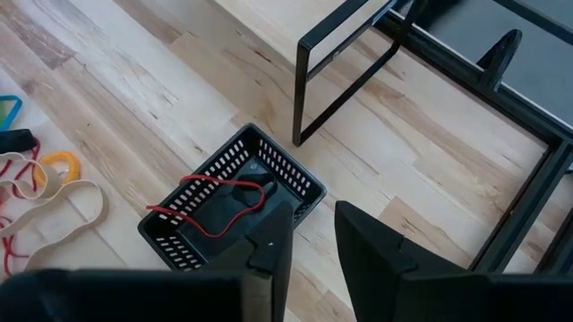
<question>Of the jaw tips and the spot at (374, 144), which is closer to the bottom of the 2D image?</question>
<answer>The jaw tips are nearer the bottom of the 2D image than the spot at (374, 144).</answer>
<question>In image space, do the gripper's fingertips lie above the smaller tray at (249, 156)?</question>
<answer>No.</answer>
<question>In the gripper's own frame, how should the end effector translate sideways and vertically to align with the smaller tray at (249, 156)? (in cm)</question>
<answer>Move the gripper 5.6 cm left and 5.8 cm down.</answer>
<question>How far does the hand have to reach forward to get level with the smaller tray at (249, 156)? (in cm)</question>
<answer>Around 22.9 cm to go.</answer>
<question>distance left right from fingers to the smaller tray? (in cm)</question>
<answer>Looks like 5.6 cm left.</answer>
